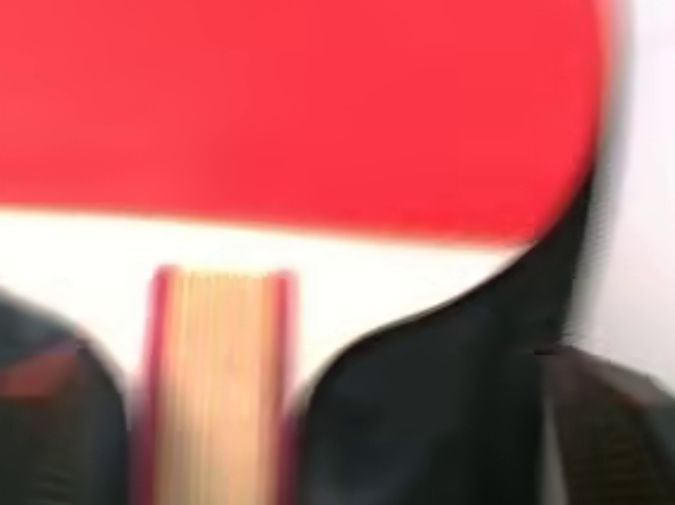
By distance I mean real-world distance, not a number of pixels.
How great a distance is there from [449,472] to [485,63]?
0.076 meters

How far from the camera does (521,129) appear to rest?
0.585ft

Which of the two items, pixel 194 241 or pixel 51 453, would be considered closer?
pixel 51 453

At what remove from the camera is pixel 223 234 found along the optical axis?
16.9cm

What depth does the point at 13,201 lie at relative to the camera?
166 mm

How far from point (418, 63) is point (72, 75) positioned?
64mm

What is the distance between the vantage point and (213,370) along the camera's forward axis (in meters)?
0.159

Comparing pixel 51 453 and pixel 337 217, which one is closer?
pixel 51 453

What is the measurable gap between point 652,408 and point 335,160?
8.3cm

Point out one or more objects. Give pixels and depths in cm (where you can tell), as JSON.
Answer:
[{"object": "striped wood handle", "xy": [218, 487]}, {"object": "ping-pong paddle", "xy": [223, 10], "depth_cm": 17.7}]

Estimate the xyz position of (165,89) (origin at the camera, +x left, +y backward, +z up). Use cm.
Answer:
(3.2, -17.3, 3.0)

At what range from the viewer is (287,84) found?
0.175 metres

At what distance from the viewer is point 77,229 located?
16.7 cm

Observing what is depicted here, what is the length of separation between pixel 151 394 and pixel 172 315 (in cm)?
1.4

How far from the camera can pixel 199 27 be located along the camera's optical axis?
0.578ft

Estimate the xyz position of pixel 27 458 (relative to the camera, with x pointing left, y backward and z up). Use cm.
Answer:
(3.1, -9.3, -2.1)

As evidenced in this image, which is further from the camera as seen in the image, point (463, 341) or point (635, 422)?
point (463, 341)

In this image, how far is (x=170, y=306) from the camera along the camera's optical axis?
0.533 ft
